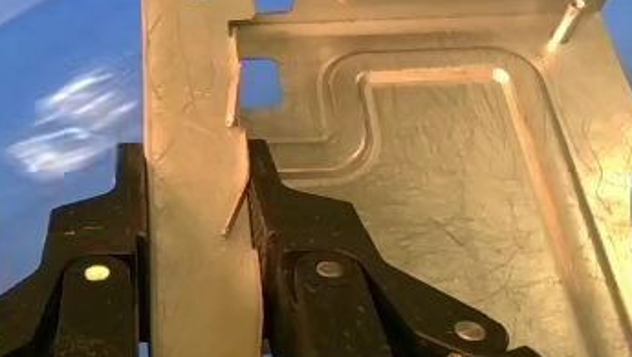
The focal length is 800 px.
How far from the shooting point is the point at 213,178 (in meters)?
0.159

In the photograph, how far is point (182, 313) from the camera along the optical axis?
14.3cm

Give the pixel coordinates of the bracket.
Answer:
(407,198)

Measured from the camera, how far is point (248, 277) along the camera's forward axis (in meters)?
0.149

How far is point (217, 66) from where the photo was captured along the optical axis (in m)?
0.174
